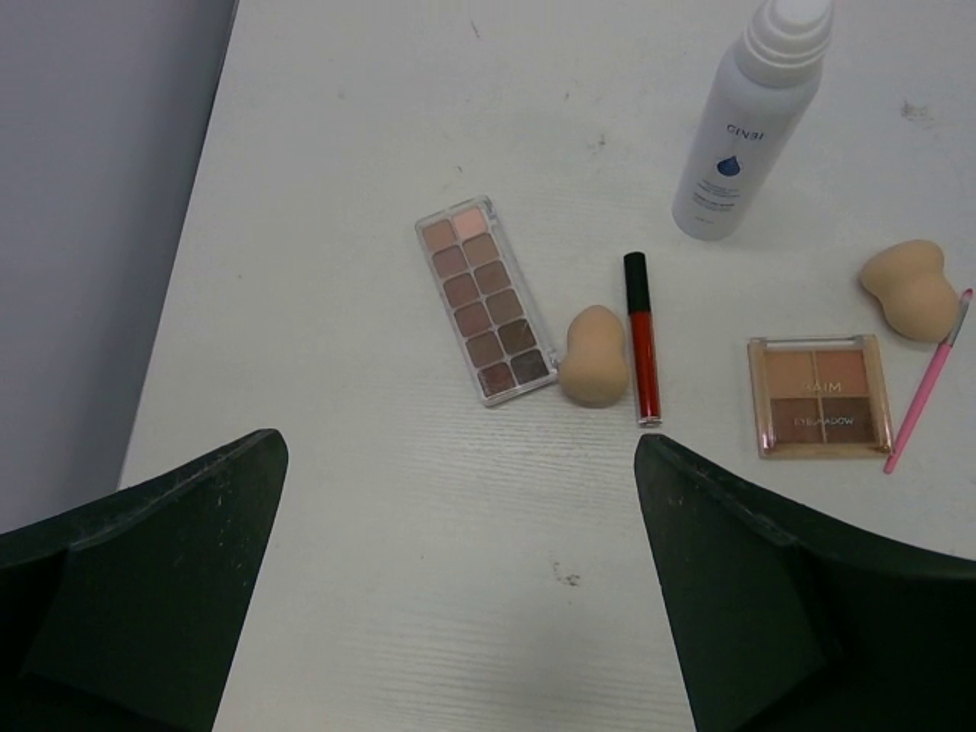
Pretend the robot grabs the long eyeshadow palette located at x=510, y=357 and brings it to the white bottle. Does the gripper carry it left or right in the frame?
right
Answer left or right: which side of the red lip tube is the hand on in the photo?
left
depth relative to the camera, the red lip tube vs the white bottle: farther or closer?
farther
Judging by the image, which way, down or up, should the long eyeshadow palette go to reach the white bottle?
up
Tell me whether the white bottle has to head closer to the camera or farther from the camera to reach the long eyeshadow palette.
farther
